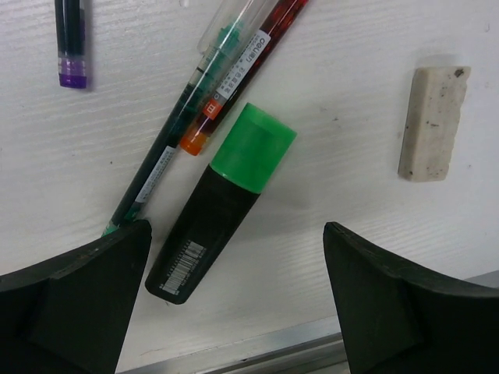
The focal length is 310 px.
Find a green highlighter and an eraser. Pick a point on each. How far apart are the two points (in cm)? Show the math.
Green highlighter: at (222, 215), depth ≈ 13.8 cm
Eraser: at (433, 123), depth ≈ 13.9 cm
Gap across the image ≈ 10.6 cm
Depth gap = 13.9 − 13.8 = 0.1 cm
Straight-line distance = √(gap across the image² + depth gap²) = √(10.6² + 0.1²) = 10.6 cm
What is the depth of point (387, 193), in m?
0.162
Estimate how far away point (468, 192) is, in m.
0.169
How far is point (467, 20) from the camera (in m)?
0.136
